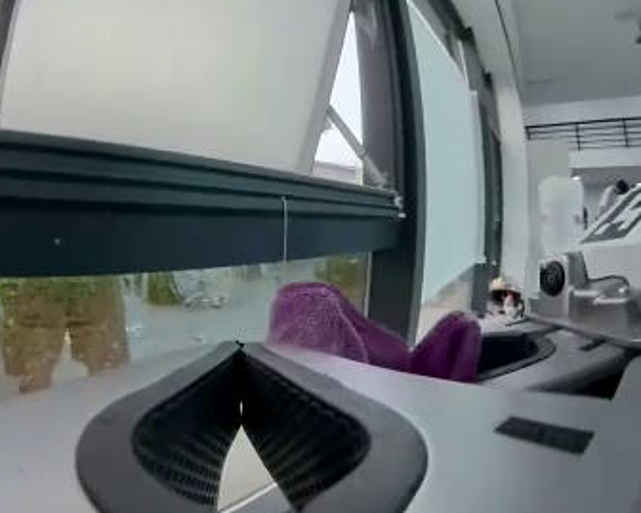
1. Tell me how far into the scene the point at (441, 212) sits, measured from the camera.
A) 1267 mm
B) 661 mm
A
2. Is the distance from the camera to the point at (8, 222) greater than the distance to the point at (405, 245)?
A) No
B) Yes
A
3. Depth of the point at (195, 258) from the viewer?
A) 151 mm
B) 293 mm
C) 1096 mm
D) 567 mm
B
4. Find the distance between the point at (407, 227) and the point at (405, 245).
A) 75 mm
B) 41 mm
B
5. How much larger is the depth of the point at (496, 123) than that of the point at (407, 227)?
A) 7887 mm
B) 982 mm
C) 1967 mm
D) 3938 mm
C
